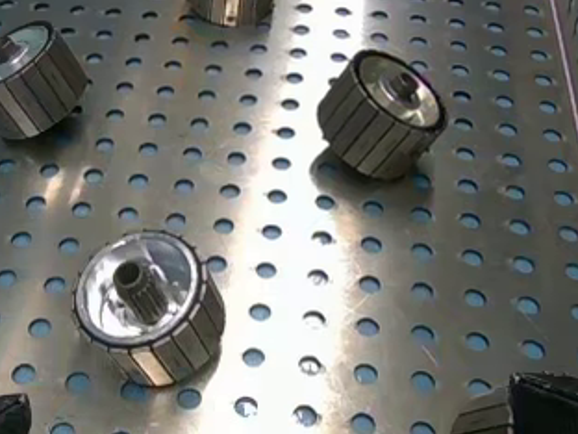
Measured across, the metal roller near (147, 303) comes to 4.1 cm.
